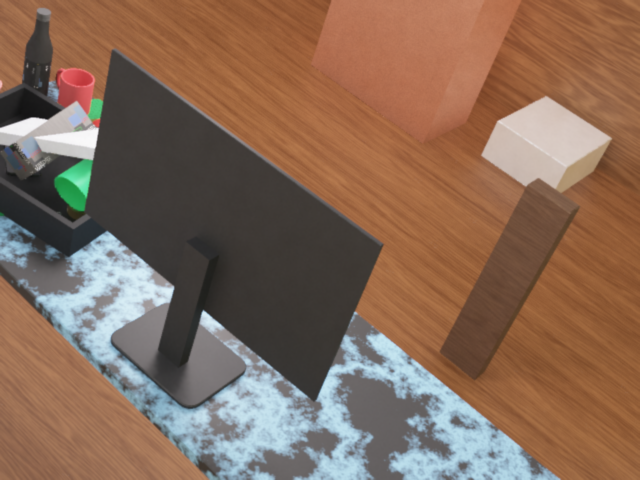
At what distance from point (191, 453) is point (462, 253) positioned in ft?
7.713

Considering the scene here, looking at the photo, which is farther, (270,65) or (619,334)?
(270,65)

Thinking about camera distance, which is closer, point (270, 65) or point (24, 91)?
point (24, 91)

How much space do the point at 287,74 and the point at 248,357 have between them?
2.850 meters

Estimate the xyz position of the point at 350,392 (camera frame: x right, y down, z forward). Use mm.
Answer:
(58, 293, 1866)

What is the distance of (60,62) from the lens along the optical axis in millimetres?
4071

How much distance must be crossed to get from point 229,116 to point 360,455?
101.56 inches

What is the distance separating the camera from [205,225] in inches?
64.02

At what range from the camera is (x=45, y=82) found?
224.5 centimetres

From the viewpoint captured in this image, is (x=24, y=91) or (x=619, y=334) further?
(x=619, y=334)

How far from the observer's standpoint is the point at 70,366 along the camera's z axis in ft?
9.442

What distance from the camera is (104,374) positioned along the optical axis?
175.6cm

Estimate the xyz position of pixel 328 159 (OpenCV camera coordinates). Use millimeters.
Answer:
(36, -339, 4092)

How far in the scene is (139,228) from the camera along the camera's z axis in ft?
5.700

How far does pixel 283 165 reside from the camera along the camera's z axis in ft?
13.012

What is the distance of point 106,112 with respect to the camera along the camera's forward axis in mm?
1673

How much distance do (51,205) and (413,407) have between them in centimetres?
85.0
